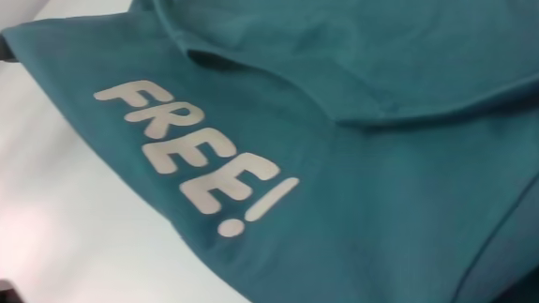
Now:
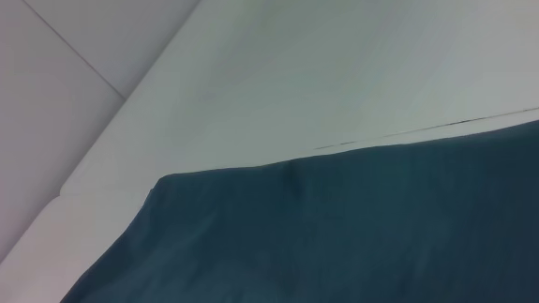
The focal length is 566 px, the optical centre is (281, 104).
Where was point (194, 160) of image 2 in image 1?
out of view
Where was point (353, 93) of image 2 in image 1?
out of view
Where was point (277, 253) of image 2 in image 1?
out of view
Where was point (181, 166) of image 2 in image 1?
out of view
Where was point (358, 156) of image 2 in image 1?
out of view
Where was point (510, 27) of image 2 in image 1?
out of view
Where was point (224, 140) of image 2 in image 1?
out of view
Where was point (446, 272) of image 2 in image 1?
out of view
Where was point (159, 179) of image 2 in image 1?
out of view
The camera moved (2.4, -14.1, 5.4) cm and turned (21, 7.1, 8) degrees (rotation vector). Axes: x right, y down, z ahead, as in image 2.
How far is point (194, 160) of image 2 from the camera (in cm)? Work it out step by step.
In image 1: out of view, so can't triangulate
Depth ≈ 69.2 cm
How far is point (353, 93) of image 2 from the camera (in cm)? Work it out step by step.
In image 1: out of view, so can't triangulate
Depth ≈ 57.3 cm
